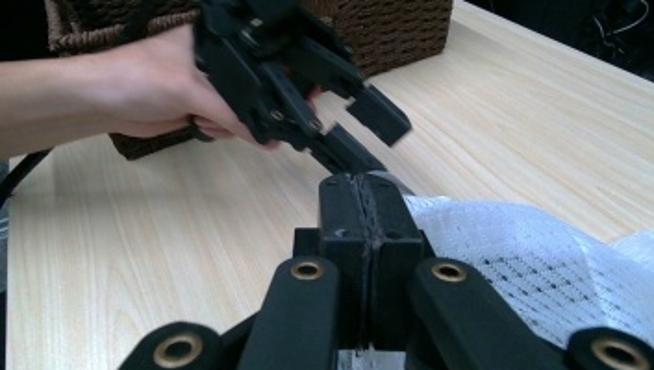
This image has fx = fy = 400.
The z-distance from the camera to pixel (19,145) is 26.5cm.
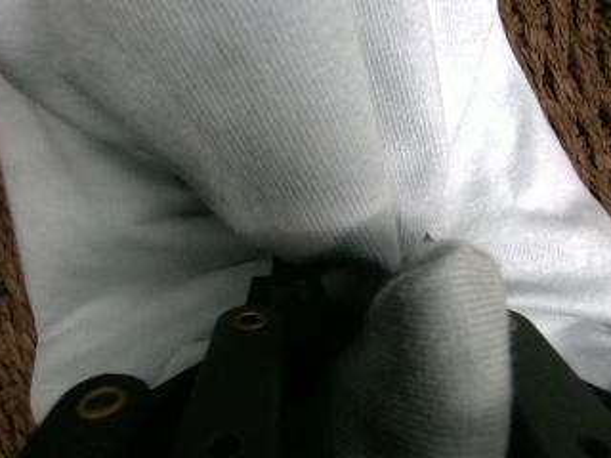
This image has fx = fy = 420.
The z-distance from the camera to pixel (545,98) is 14.7cm.
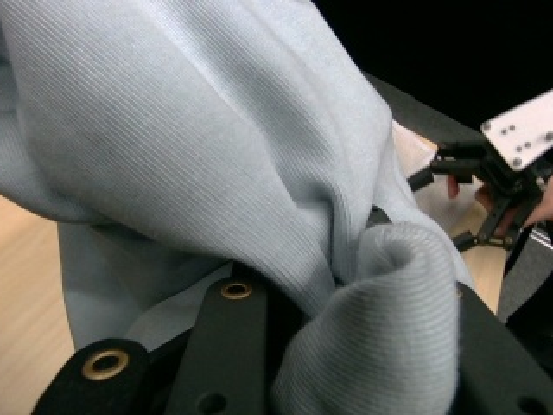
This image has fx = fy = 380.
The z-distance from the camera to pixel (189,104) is 7.8cm.
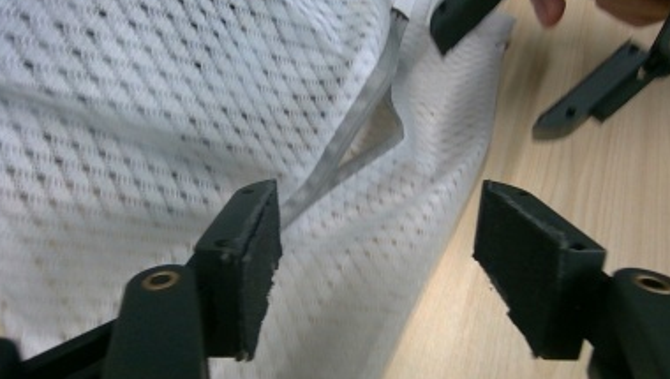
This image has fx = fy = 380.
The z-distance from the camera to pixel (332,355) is 13.9cm.
